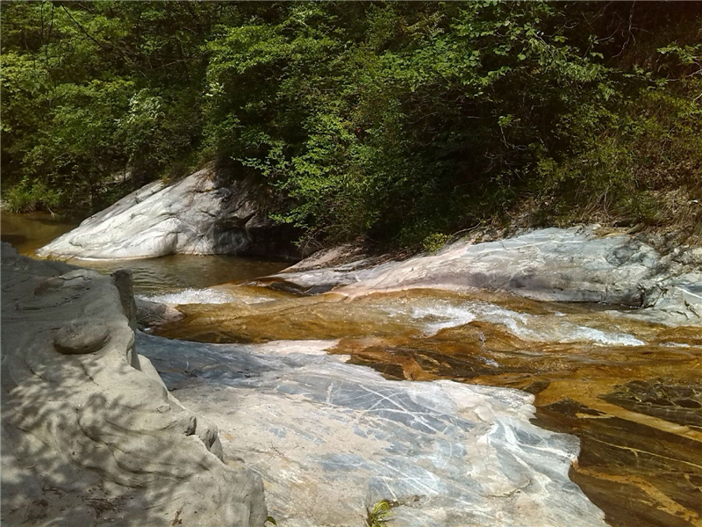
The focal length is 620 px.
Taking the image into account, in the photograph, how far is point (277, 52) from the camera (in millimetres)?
13789

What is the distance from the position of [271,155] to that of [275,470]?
1102cm

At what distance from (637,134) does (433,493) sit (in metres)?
7.83

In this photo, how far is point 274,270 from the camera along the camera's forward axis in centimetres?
1348

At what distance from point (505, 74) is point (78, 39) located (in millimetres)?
14659

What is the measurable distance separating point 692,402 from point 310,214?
31.4 ft

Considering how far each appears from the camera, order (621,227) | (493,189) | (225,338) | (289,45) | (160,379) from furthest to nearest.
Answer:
1. (289,45)
2. (493,189)
3. (621,227)
4. (225,338)
5. (160,379)

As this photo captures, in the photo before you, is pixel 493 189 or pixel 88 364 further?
pixel 493 189

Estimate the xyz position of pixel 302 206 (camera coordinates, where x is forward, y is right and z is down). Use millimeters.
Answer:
(12852, -1017, -1182)

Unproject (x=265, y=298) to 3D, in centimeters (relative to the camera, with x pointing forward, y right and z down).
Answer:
(922, -128, 52)

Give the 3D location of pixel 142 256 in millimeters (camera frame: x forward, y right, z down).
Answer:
(14711, -4981, -178)

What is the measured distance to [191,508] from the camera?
2582mm

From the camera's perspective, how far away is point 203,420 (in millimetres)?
3129

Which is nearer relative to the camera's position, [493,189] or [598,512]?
[598,512]

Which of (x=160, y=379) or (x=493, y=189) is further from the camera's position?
(x=493, y=189)

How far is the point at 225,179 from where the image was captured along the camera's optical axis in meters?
15.8

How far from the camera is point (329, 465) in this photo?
3549 mm

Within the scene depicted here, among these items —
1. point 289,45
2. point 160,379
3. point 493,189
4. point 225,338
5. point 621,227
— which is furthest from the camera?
point 289,45

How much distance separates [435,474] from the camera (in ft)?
12.1

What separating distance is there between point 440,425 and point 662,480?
1436 mm

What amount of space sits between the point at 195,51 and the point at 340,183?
28.9ft

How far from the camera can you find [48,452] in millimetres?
2689

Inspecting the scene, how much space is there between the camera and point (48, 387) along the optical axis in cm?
292
